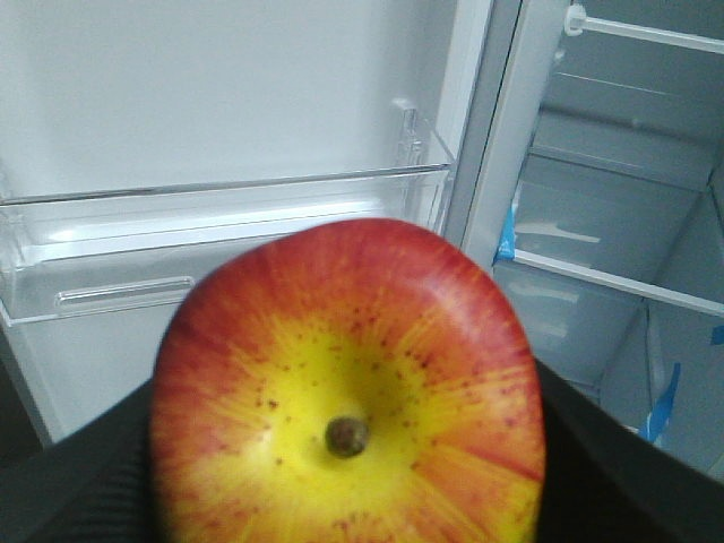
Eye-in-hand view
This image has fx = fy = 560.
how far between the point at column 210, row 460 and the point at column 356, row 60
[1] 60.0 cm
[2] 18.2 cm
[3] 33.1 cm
[3]
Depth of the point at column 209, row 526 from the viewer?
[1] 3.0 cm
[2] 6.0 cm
[2]
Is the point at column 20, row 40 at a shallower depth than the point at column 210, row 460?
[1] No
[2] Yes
[1]
